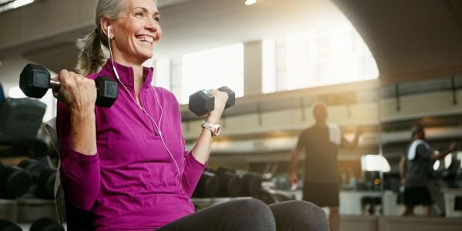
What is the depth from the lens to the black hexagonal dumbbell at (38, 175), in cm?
289.6
